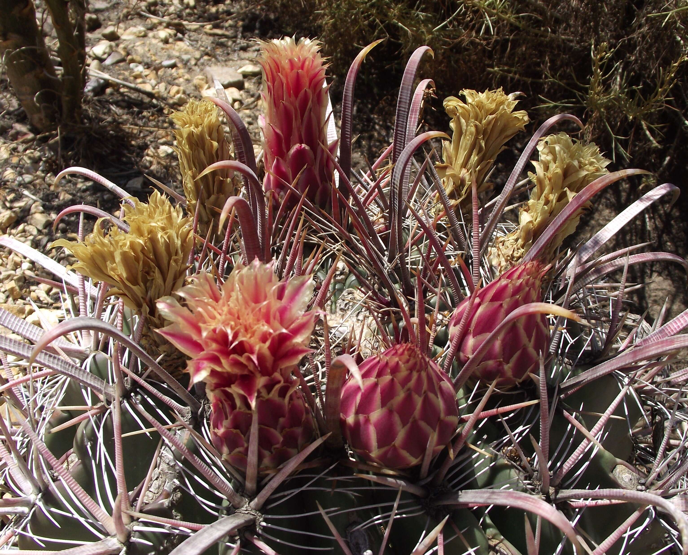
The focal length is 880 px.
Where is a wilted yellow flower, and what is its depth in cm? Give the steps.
Position in the image: (138, 254)
Endpoints: (87, 276), (190, 229)
Apparent span = √((190 − 87)² + (276 − 229)²) = 113 px
Real span ≈ 3.4 cm
Distance = focal length × real span ÷ apparent span = 880 × 3.4 ÷ 113 = 26.5 cm
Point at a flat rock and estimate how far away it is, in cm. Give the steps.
Position in the image: (225, 76)
Endpoints: (206, 69), (243, 82)
Apparent span = √((243 − 206)² + (82 − 69)²) = 39 px
Real span ≈ 3.0 cm
Distance = focal length × real span ÷ apparent span = 880 × 3.0 ÷ 39 = 67.7 cm
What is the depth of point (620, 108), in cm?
55.5
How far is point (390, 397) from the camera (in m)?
0.242
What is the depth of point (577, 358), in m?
0.304
